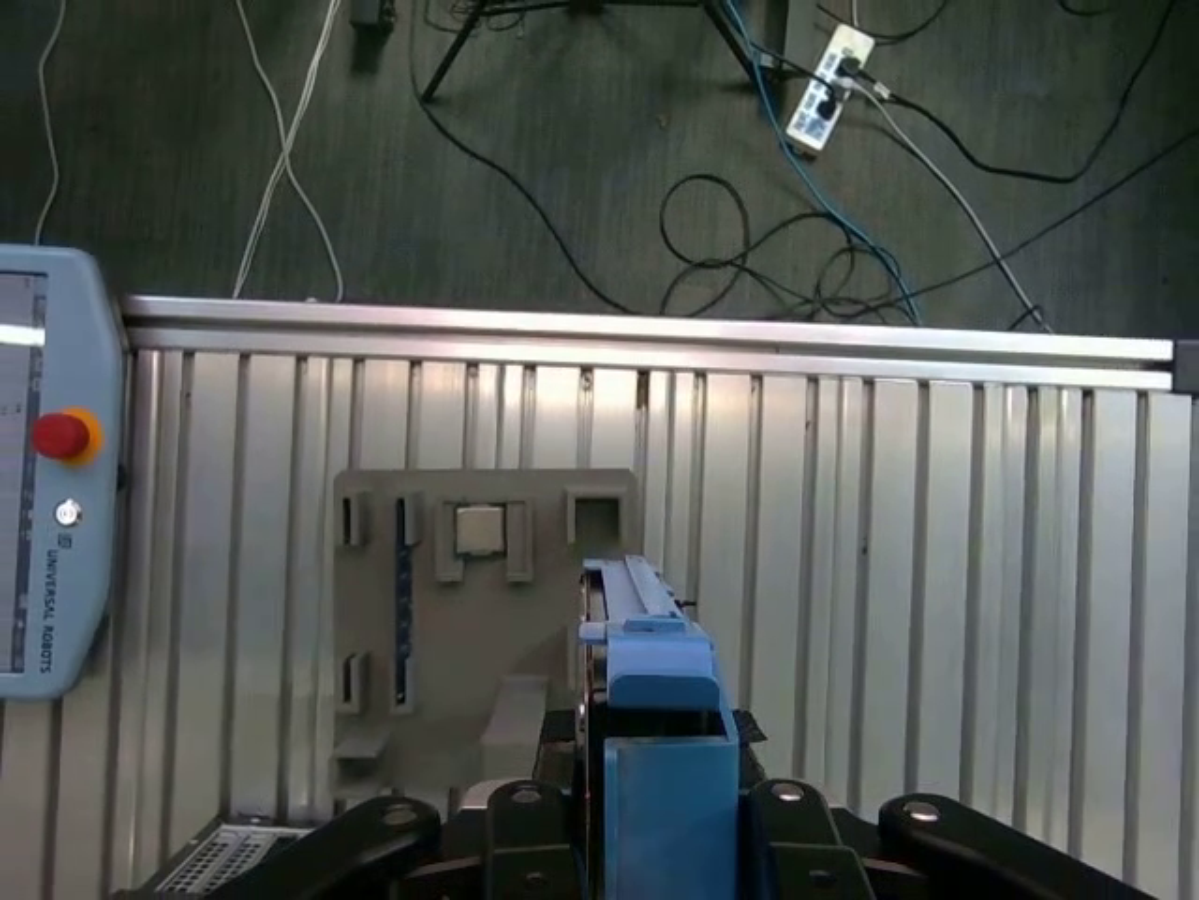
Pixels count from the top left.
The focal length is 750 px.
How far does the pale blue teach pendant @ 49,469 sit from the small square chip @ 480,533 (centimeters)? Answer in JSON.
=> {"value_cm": 28.3}
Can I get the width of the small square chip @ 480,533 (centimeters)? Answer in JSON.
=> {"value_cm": 3.1}
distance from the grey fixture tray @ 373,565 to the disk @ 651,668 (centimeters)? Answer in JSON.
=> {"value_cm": 41.7}
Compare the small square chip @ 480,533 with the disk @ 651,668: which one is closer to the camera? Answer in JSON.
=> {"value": "disk"}
